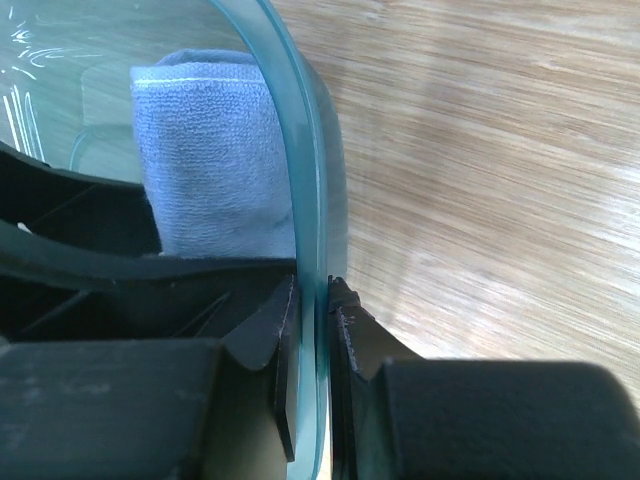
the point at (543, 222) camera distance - 0.158 metres.
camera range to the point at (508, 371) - 0.034 metres.
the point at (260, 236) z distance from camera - 0.157 metres.
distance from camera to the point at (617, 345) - 0.159 metres.
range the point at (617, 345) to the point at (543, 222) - 0.060 metres.
